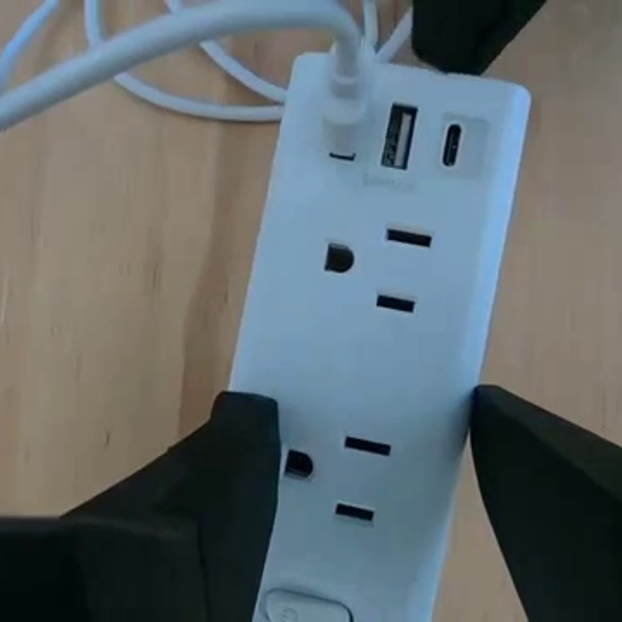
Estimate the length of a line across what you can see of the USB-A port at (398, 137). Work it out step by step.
Physical size ≈ 1.1 cm
Endpoints: (393, 168), (404, 105)
Size in pixels = √((404 − 393)² + (168 − 105)²) = 64 px
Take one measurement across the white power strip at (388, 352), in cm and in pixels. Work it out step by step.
Physical size ≈ 4.3 cm
Endpoints: (242, 325), (478, 369)
Size in pixels = √((478 − 242)² + (369 − 325)²) = 240 px
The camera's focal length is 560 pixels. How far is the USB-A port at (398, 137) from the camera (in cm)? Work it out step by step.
Depth = focal length × physical size ÷ size in pixels = 560 × 1.1 ÷ 64 = 9.6 cm
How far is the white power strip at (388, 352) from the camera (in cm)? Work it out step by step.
Depth = focal length × physical size ÷ size in pixels = 560 × 4.3 ÷ 240 = 10.0 cm
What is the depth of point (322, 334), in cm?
10.0
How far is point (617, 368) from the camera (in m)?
0.138
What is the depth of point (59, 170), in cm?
14.8
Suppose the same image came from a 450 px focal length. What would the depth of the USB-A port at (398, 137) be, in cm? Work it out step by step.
Depth = focal length × physical size ÷ size in pixels = 450 × 1.1 ÷ 64 = 7.7 cm
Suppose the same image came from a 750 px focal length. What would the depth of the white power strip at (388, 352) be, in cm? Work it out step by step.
Depth = focal length × physical size ÷ size in pixels = 750 × 4.3 ÷ 240 = 13.4 cm
